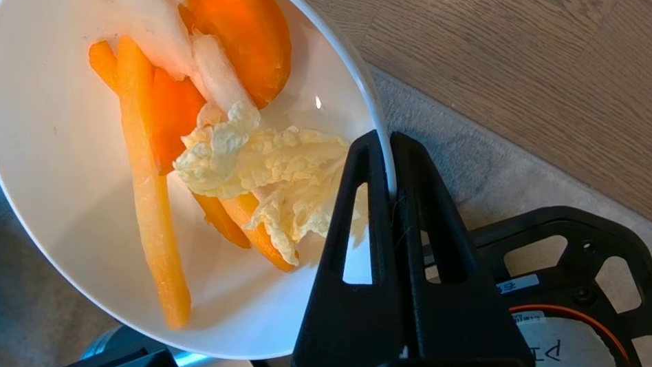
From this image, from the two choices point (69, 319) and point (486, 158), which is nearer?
point (486, 158)

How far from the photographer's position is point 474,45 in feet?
2.141

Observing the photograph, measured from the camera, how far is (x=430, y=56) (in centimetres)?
67.1

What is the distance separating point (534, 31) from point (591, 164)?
0.242 metres

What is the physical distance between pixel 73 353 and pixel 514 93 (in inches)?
43.33

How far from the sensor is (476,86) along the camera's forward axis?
0.677 metres

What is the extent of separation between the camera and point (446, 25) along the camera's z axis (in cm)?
64.9

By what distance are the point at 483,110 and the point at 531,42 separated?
0.124 meters

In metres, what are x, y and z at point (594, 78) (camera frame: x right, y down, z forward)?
(0.411, -0.161, 0.642)

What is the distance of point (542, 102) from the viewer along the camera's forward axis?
670 millimetres

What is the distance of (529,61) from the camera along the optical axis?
64.8 cm

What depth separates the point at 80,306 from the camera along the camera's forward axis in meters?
0.998

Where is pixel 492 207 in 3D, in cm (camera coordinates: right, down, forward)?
(28.9, 4.2, 75.4)

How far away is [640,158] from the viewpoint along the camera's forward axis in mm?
679

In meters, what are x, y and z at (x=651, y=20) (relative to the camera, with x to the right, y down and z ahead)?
(0.472, -0.236, 0.595)

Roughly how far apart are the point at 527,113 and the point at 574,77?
3.39 inches

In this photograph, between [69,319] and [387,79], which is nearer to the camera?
[387,79]

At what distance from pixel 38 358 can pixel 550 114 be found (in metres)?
1.223

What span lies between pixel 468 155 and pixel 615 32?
28.0 centimetres

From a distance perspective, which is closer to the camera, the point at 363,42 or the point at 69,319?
the point at 363,42

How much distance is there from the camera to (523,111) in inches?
26.81
